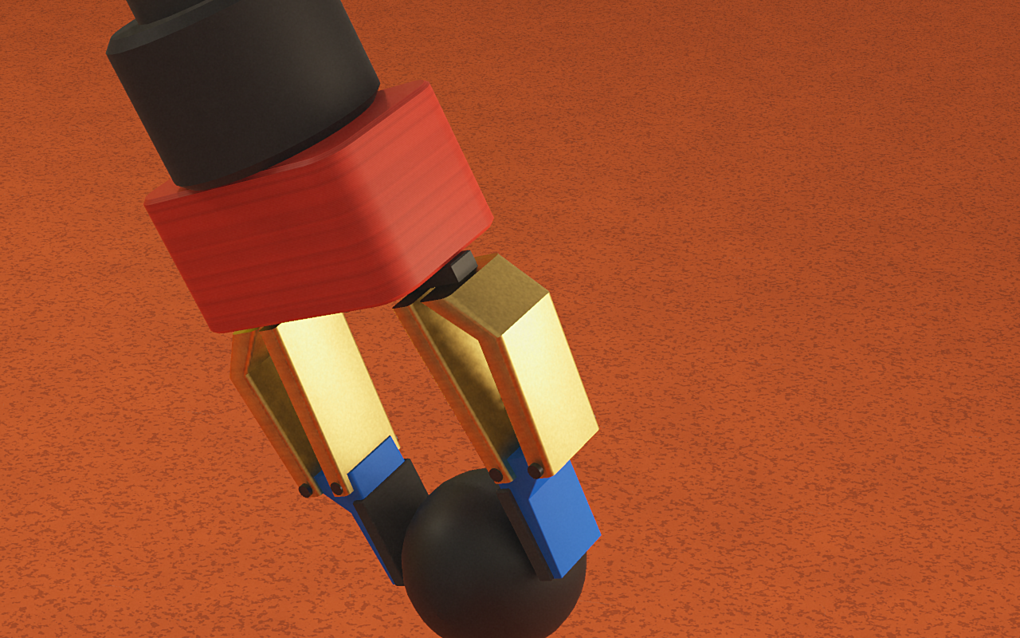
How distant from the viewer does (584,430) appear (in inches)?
22.85

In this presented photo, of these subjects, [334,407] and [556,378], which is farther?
[334,407]

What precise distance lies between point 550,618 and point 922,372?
1.022 meters

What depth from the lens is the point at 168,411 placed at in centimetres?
146.9

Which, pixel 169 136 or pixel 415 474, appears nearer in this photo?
pixel 169 136

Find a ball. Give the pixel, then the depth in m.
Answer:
(479,568), 0.596 m

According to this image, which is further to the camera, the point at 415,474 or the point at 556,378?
the point at 415,474

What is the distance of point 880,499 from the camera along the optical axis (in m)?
1.349

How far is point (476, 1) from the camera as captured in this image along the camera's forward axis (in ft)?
10.050

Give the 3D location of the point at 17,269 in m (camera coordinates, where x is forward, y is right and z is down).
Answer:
(1.775, -0.428, -0.043)

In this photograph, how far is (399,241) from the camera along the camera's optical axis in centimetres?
55.0

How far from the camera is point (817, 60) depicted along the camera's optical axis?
2706 millimetres

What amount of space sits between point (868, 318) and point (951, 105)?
0.842 metres

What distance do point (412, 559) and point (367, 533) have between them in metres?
0.029

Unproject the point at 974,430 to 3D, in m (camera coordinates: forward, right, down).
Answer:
(1.470, 0.335, 0.080)

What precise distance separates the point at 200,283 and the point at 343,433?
0.068 meters

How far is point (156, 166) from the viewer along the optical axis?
211.3 centimetres

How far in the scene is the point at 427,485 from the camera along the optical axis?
1.354 metres
